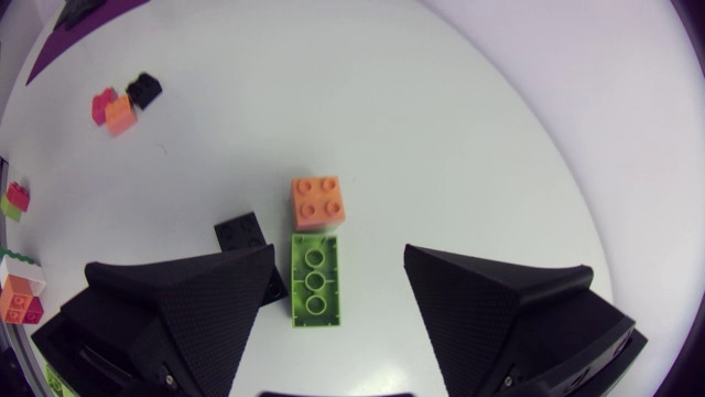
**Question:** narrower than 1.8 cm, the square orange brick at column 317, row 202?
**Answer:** no

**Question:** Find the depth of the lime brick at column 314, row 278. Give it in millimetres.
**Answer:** around 158 mm

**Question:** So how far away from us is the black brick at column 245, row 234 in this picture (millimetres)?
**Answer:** around 159 mm

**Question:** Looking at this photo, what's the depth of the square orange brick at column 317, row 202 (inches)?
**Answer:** around 6.3 in

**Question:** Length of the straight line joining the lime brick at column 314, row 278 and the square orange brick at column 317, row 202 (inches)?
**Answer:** around 2.0 in

